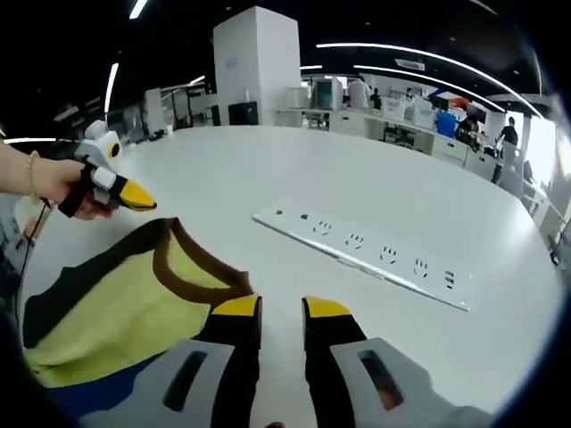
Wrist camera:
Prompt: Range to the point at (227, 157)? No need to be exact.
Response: Looks like 0.49 metres.

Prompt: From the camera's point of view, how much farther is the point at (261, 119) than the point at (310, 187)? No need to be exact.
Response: The point at (261, 119) is farther by 2.09 metres.

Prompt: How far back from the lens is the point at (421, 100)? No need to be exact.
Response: I'd estimate 1.26 metres.

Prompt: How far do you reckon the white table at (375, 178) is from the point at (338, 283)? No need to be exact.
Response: roughly 0.26 metres

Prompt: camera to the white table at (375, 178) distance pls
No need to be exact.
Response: It's roughly 0.34 metres from the lens.

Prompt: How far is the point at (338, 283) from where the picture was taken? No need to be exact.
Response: Its depth is about 0.16 metres.

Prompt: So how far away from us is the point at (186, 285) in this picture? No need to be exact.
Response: Depth: 0.15 metres.

